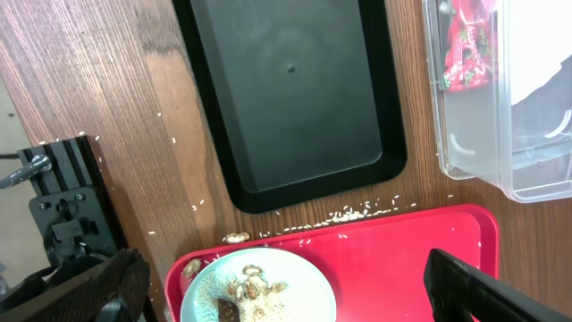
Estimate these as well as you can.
Q1. Does the plate seen at (308, 299) lie left or right of the jaws?
A1. Right

Q2. I need the approach-axis distance from the fingertips to the plate seen at (308, 299). Round it.
A2. 18 cm

